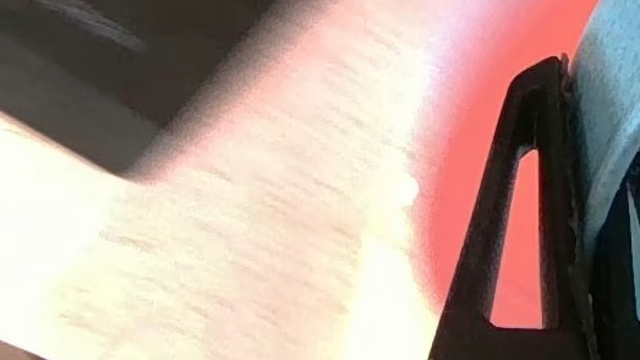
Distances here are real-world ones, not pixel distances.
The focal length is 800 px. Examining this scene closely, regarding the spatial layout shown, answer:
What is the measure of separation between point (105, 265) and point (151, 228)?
2.4 centimetres

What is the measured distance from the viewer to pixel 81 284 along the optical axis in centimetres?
29.5

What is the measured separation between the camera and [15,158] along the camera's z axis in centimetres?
26.0

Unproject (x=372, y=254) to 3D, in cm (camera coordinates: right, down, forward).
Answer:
(1.9, 2.5, 27.9)

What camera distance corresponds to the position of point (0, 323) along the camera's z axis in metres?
0.311

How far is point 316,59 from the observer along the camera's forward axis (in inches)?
9.06

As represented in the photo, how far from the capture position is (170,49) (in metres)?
0.228

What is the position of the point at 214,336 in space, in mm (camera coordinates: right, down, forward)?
(-36, 56, 309)

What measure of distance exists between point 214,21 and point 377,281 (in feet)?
0.371

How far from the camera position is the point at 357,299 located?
11.54 inches

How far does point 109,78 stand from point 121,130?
0.058ft

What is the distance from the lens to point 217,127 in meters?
0.249

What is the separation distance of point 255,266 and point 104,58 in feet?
0.295

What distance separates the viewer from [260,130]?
0.812ft

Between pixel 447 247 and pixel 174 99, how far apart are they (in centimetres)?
10.2

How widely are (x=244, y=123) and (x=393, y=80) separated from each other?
0.153ft

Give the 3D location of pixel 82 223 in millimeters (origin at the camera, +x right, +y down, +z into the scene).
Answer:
(-73, 13, 276)

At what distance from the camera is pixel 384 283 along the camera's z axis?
0.287m
